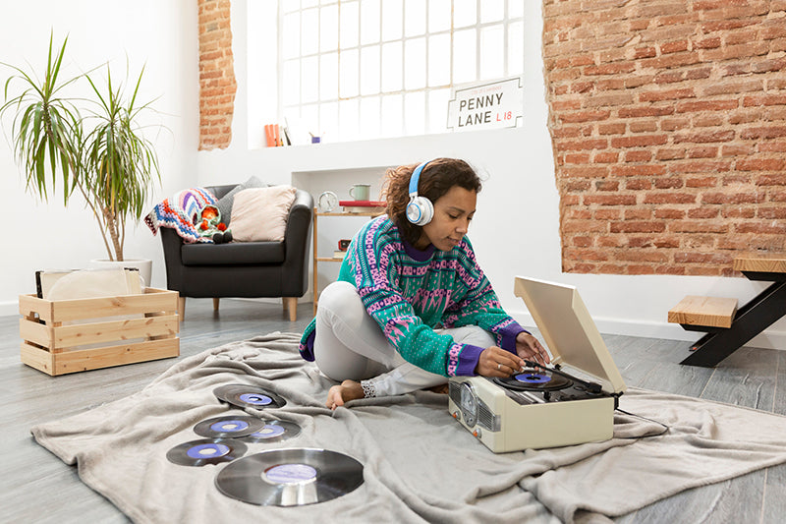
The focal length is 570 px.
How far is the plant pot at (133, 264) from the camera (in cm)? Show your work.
Edges: (88, 267), (152, 270)
True size ≈ 37.7 cm
Size in the image = √((152 - 88)² + (270 - 267)²) = 64 px
Depth = focal length · true size / size in the image = 570 · 37.7 / 64 = 335.8 cm
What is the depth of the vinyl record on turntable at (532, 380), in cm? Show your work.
Edges: (492, 381), (572, 381)
True size ≈ 19.7 cm
Size in the image = 572 - 492 = 80 px
Depth = focal length · true size / size in the image = 570 · 19.7 / 80 = 140.4 cm
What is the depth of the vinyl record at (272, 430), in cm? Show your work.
Edges: (244, 439), (300, 431)
True size ≈ 14.5 cm
Size in the image = √((300 - 244)² + (439 - 431)²) = 57 px
Depth = focal length · true size / size in the image = 570 · 14.5 / 57 = 145.0 cm
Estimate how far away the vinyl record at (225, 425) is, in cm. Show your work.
Edges: (194, 426), (263, 426)
True size ≈ 18.0 cm
Size in the image = 263 - 194 = 69 px
Depth = focal length · true size / size in the image = 570 · 18.0 / 69 = 148.7 cm
